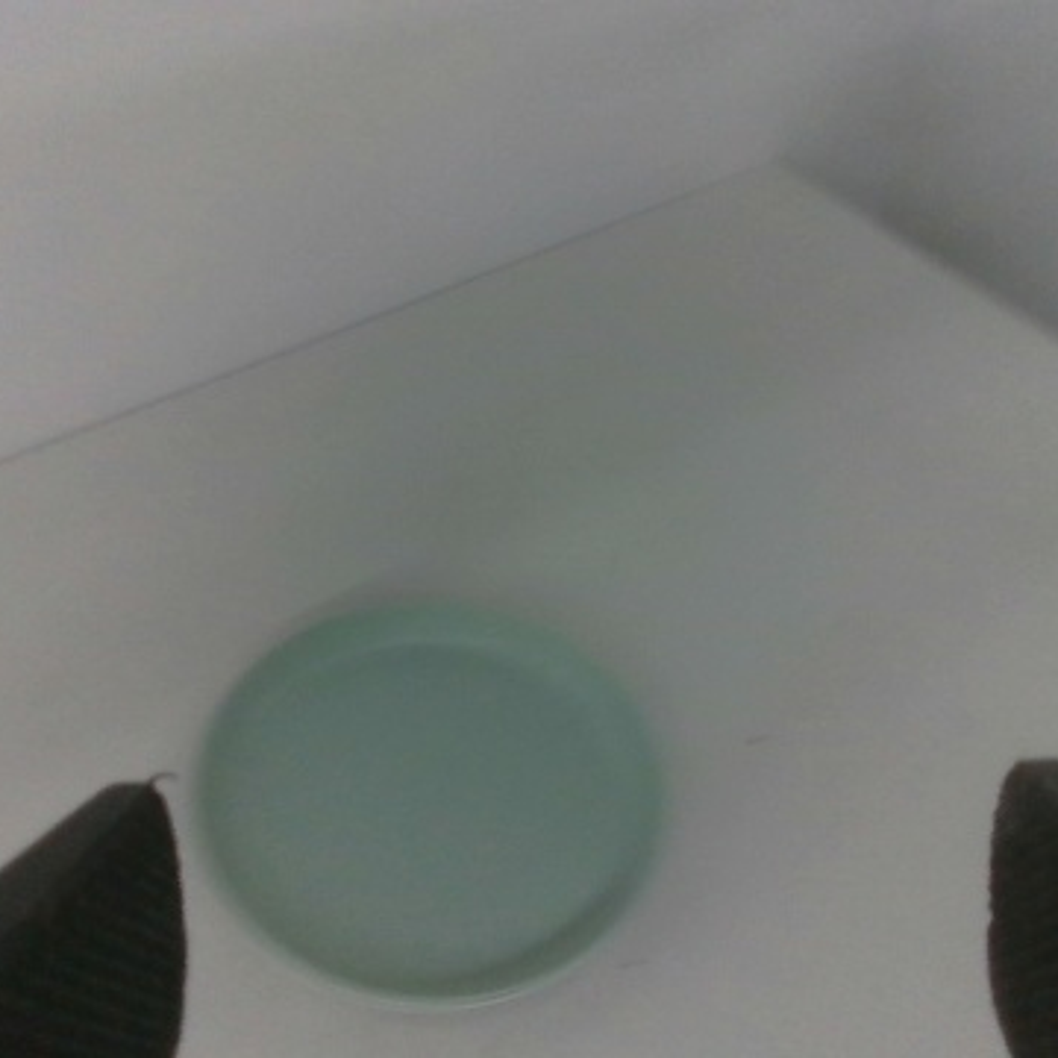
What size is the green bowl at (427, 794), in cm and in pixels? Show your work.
True span ~ 18.2 cm
Opposite edges: (300, 957), (557, 636)
Span in pixels = sqrt((557 - 300)**2 + (957 - 636)**2) = 411 px
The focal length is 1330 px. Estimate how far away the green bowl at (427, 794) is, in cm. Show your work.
Depth = focal length * true span / span in pixels = 1330 * 18.2 / 411 = 58.9 cm
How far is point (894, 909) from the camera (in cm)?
53.5
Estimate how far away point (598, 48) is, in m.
0.756
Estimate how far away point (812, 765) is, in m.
0.580
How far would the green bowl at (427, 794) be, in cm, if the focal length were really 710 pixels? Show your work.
Depth = focal length * true span / span in pixels = 710 * 18.2 / 411 = 31.4 cm
